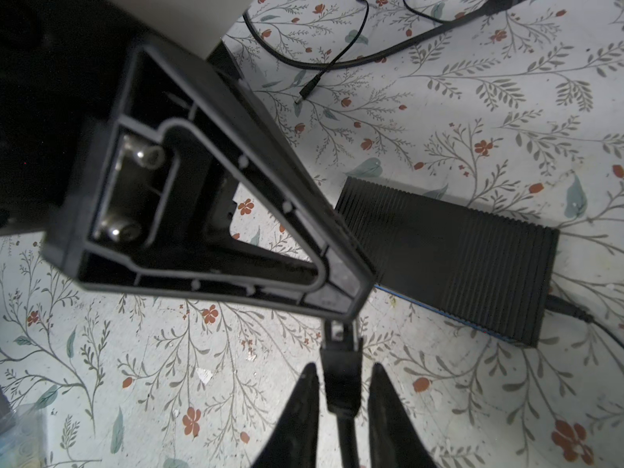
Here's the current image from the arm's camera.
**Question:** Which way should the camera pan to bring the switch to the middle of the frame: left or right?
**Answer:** right

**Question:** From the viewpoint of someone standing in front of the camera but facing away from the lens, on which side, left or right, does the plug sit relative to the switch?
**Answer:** left

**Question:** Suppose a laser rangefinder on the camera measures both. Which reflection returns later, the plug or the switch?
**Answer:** the switch

